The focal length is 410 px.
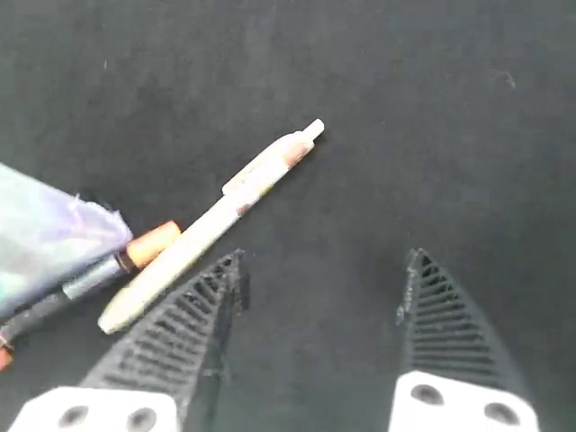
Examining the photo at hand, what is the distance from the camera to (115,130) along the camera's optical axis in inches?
8.91

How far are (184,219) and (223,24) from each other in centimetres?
11.3

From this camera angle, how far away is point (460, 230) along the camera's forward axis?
8.62 inches

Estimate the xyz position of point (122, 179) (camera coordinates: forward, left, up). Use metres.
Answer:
(0.223, 0.087, 0.017)

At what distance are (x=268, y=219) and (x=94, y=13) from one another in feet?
0.510

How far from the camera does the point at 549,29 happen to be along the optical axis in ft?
0.763

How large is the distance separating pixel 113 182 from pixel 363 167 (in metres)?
0.136

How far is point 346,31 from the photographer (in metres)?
0.233

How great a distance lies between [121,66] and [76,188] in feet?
0.240

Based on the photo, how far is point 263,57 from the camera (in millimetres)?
231

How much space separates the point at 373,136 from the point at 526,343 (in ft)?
0.439

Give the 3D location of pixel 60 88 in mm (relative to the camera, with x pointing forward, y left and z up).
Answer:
(230, 124, 69)

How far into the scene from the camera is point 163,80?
23.0 centimetres

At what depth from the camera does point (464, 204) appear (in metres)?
0.221

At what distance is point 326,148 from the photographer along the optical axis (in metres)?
0.225

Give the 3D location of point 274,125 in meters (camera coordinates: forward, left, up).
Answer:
(0.226, 0.004, 0.048)

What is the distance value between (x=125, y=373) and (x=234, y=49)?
0.628 ft

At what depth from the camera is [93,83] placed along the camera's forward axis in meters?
0.230
